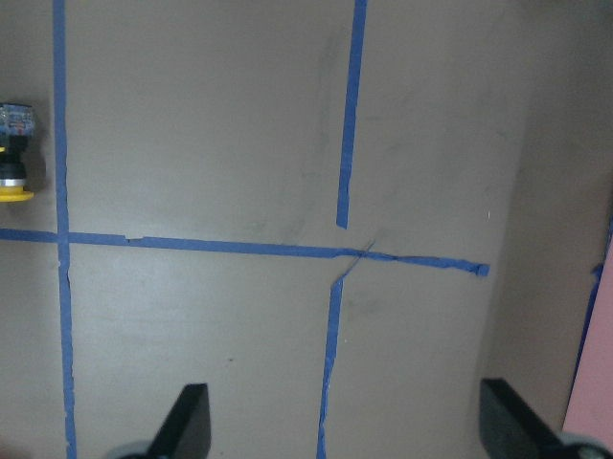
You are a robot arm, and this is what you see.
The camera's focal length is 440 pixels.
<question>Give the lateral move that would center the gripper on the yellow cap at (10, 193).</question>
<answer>254 millimetres to the left.</answer>
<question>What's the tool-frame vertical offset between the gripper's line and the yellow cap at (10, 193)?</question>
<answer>67 millimetres up.</answer>
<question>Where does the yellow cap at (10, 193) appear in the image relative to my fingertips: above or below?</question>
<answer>Above.</answer>
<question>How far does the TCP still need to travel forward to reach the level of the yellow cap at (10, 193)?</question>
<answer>201 millimetres.</answer>
